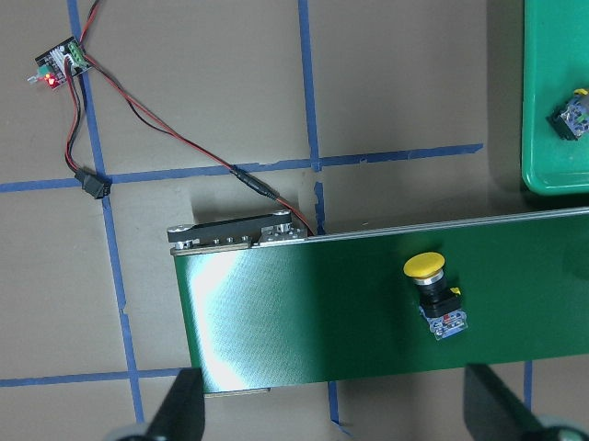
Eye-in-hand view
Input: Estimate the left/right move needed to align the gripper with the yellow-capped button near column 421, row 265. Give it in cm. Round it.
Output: right by 11 centimetres
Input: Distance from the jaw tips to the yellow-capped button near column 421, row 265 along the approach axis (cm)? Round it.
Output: 25 centimetres
